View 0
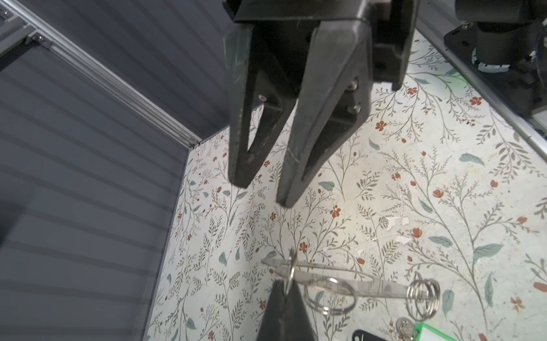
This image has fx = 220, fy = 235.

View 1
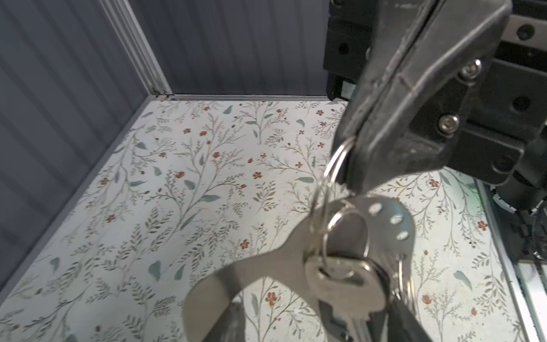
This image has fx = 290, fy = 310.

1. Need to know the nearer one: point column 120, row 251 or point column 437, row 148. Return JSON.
{"estimate": "point column 437, row 148"}
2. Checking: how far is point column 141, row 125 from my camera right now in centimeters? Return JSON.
{"estimate_cm": 70.8}
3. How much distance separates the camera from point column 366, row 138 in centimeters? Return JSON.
{"estimate_cm": 7.6}
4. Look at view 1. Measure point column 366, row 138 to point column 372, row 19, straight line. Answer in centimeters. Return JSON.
{"estimate_cm": 7.6}
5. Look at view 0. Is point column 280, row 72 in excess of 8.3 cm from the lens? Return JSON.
{"estimate": true}
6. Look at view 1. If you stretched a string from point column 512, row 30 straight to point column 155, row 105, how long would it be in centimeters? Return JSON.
{"estimate_cm": 75.5}
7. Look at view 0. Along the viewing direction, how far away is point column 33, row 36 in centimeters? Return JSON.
{"estimate_cm": 52.8}
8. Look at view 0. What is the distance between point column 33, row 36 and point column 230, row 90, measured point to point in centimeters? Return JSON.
{"estimate_cm": 71.1}
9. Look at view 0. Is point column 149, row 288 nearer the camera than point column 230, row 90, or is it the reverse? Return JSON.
{"estimate": "point column 230, row 90"}
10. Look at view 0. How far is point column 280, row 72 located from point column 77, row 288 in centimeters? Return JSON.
{"estimate_cm": 57.1}
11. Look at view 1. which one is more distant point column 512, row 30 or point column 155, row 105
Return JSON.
{"estimate": "point column 155, row 105"}
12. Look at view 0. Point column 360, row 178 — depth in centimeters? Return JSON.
{"estimate_cm": 35.8}
